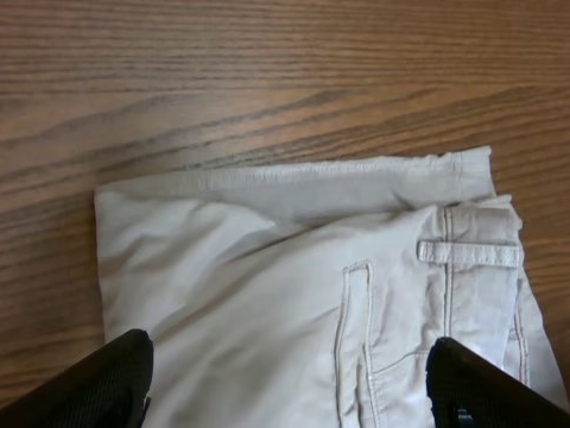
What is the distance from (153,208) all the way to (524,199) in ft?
0.893

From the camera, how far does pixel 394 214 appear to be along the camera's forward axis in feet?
0.823

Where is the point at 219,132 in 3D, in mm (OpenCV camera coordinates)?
(-38, -47, 225)

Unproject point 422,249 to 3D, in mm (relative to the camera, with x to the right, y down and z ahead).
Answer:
(89, 23, 247)

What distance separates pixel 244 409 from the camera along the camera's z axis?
0.681 ft

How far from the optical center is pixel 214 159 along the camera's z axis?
0.736ft

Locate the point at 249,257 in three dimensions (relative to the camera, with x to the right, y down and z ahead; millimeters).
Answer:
(-20, 25, 220)

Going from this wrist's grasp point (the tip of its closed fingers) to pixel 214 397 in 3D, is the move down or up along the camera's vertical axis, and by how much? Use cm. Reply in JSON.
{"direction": "down", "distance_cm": 6.4}

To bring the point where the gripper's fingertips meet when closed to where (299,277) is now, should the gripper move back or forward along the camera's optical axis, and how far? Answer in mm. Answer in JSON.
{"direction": "forward", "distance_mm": 126}

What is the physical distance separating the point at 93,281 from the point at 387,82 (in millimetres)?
217

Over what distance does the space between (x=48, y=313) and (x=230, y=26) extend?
0.186 m

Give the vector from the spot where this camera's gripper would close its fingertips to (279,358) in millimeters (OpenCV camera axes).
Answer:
(-4, 47, 121)

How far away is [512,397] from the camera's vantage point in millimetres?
63

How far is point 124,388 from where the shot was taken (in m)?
0.082

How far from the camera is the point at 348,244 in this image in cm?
23.0

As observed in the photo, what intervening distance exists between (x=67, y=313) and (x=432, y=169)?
242 mm

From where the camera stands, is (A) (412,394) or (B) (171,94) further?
(A) (412,394)

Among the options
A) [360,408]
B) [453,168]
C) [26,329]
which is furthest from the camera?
[453,168]

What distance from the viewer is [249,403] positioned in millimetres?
208

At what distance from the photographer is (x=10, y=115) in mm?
194

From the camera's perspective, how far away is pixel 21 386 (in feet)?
0.653

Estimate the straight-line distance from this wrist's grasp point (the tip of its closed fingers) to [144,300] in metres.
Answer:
0.131

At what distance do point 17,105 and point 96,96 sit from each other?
3.7cm

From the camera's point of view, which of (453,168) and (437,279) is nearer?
(437,279)

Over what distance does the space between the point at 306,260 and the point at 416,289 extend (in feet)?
0.260

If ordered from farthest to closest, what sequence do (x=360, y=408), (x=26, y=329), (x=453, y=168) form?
1. (x=453, y=168)
2. (x=360, y=408)
3. (x=26, y=329)

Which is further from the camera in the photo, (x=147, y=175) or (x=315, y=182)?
(x=315, y=182)
